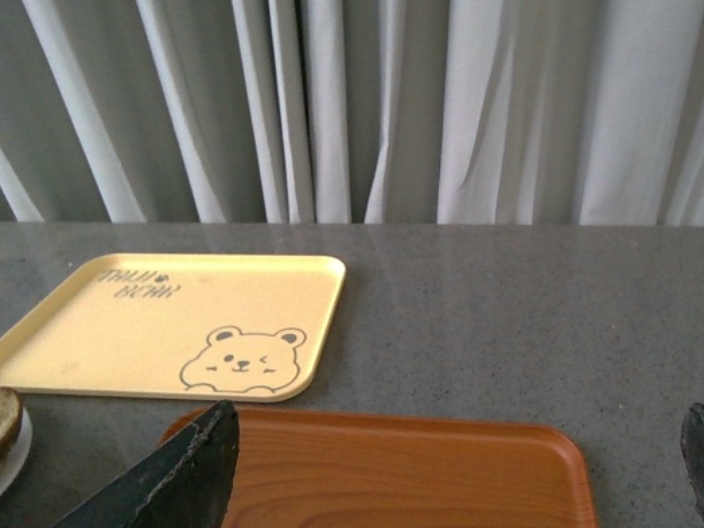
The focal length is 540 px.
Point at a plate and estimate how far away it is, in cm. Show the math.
Position in the image: (210, 327)
Edges: (15, 325), (328, 329)
Apparent size = √((328 - 15)² + (329 - 325)²) = 313 px
True size ≈ 31.1 cm
Depth = focal length × true size / apparent size = 540 × 31.1 / 313 = 53.7 cm
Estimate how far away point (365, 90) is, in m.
0.630
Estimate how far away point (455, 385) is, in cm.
45.2
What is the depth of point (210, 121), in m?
0.668
